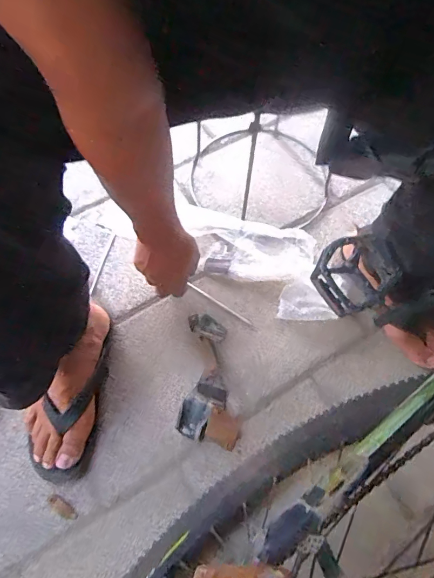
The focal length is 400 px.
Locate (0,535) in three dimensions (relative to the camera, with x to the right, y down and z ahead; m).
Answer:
(-0.307, 0.350, 0.565)

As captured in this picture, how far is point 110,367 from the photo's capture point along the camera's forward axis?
2.104 feet

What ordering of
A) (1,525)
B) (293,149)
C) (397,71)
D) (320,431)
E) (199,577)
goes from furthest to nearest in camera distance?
(293,149) > (1,525) > (320,431) > (397,71) > (199,577)

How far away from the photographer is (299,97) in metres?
0.439

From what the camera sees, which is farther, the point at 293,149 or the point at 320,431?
the point at 293,149

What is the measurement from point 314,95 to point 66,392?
497 mm

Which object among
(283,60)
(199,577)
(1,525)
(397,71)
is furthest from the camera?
(1,525)

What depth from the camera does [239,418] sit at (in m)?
0.610

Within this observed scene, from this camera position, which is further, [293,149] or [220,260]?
[293,149]

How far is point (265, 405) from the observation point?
62.1cm

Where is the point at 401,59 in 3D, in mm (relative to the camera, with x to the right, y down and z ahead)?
(176, -219, 379)

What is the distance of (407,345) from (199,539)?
424mm

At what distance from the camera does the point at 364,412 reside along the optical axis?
47.9cm

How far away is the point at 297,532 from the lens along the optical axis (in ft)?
0.888

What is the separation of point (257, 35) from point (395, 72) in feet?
0.477

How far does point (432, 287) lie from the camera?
18.45 inches

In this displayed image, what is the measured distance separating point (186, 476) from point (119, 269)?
35.7 centimetres

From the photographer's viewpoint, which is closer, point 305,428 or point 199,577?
point 199,577

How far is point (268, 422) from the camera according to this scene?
0.610 metres

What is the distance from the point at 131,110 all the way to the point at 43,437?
0.473 metres

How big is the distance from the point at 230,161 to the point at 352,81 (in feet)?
1.319

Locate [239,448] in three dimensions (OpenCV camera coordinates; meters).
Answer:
(0.034, 0.239, 0.595)

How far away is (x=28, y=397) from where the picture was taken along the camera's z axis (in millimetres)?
462
